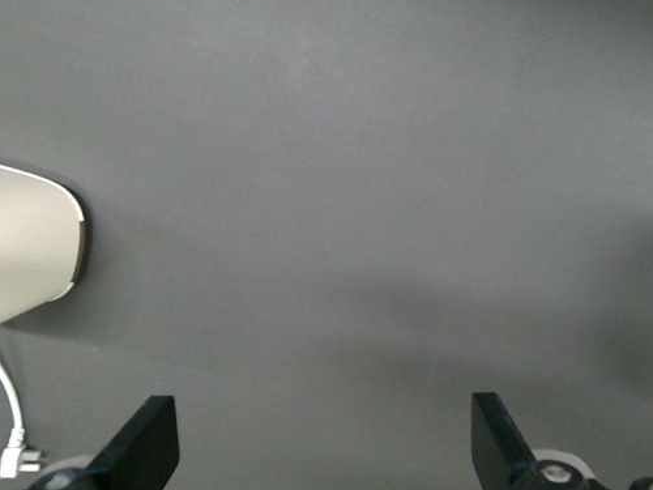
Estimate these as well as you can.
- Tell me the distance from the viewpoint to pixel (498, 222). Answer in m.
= 0.523
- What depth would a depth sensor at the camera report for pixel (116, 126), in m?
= 0.544
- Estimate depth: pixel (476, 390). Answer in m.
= 0.562
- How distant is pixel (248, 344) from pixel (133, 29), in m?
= 0.354
